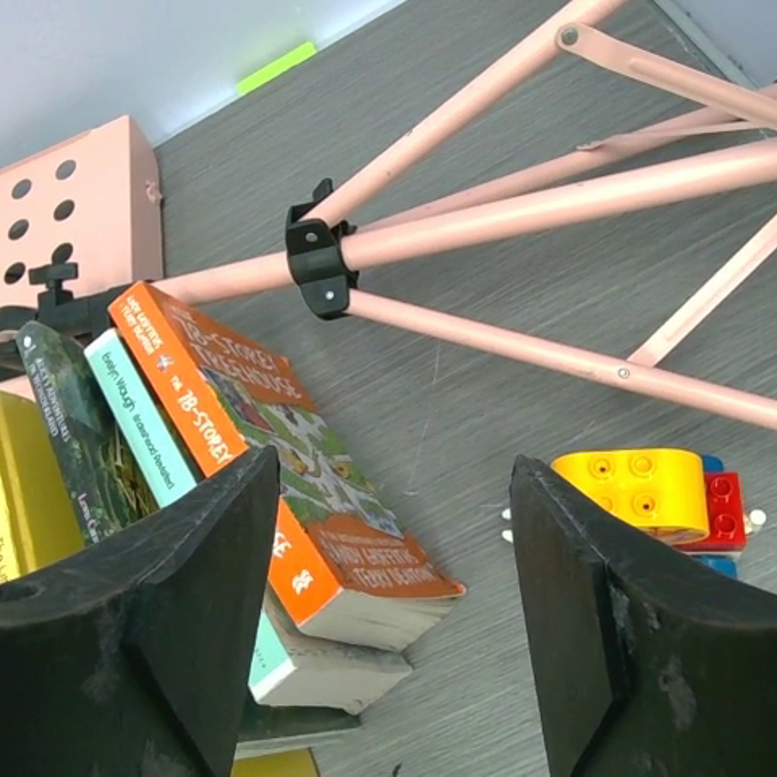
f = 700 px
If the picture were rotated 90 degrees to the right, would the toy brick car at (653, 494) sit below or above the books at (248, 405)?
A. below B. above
A

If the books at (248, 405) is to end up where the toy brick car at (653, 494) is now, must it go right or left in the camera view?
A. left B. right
B

